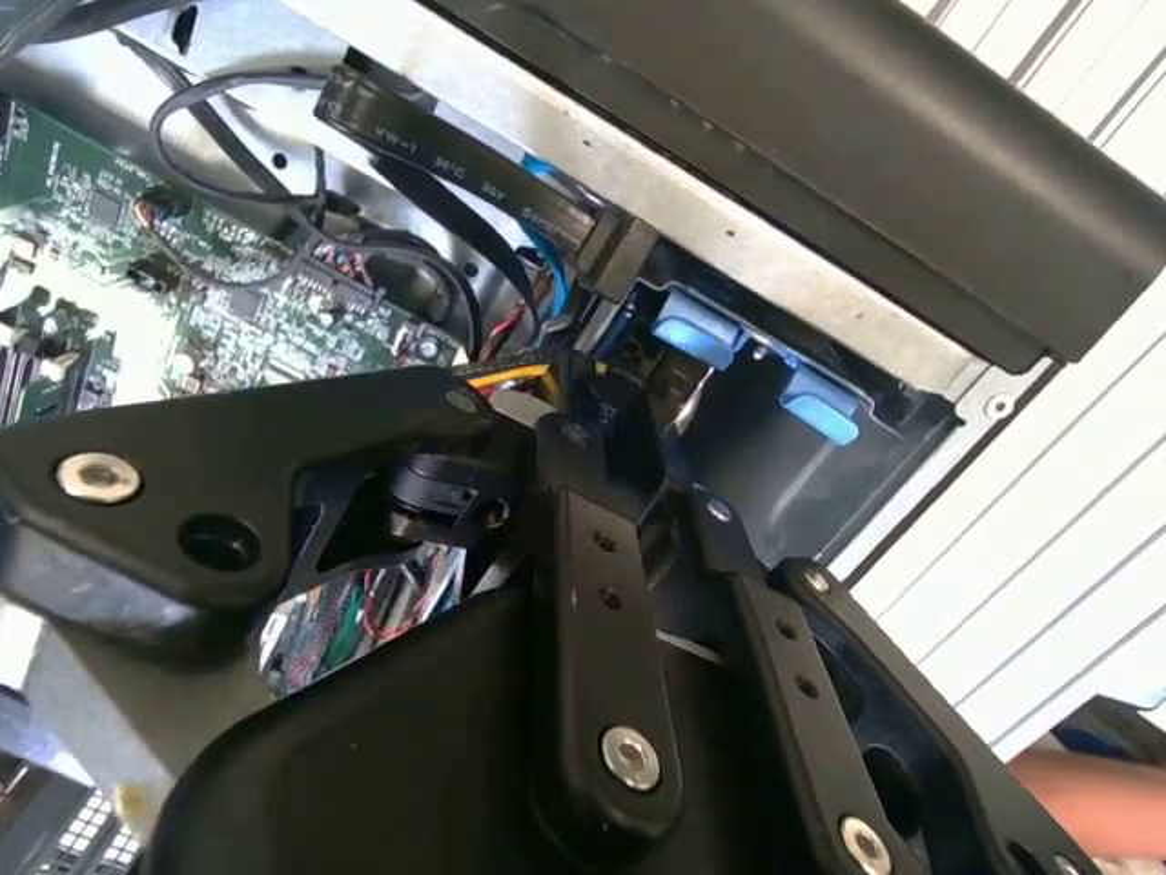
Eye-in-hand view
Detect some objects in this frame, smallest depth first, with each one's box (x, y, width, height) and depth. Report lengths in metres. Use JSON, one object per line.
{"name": "black ribbon cable", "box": [315, 66, 281, 187], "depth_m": 0.100}
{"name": "blue cable", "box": [521, 155, 47, 162], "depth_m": 0.118}
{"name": "open metal computer case", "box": [0, 0, 1166, 757], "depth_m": 0.127}
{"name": "blue plastic latch", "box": [652, 292, 95, 78], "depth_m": 0.139}
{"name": "blue plastic latch", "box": [780, 366, 80, 81], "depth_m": 0.142}
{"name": "black cable", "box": [373, 157, 168, 178], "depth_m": 0.152}
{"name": "black cable", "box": [117, 33, 173, 162], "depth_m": 0.247}
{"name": "black cable", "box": [149, 71, 336, 288], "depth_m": 0.263}
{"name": "black cable", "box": [135, 201, 182, 89], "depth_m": 0.272}
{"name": "green circuit board", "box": [0, 98, 463, 323], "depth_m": 0.282}

